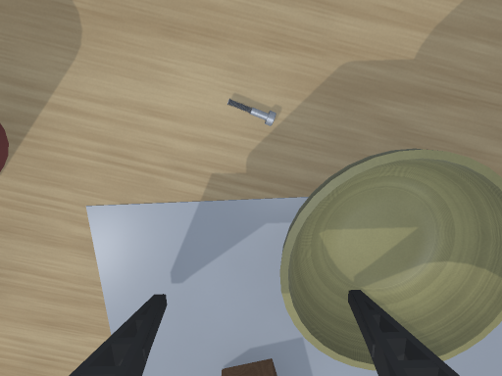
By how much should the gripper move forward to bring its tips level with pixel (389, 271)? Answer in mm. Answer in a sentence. Along the tool axis, pixel (389, 271) sits beyond the tool tip by 6 mm.
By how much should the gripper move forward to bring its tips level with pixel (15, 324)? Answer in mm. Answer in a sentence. Along the tool axis, pixel (15, 324) sits beyond the tool tip by 10 mm.
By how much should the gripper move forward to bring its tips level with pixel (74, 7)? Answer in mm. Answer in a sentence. Along the tool axis, pixel (74, 7) sits beyond the tool tip by 11 mm.
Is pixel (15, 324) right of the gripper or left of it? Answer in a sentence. Compared with the jaws, pixel (15, 324) is off to the left.
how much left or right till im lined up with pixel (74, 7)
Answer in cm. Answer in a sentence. The sideways correction needed to align the end effector with pixel (74, 7) is 6.8 cm to the left.
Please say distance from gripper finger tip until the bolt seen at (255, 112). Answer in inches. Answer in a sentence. The gap between the jaw tips and the bolt seen at (255, 112) is about 3.2 in.
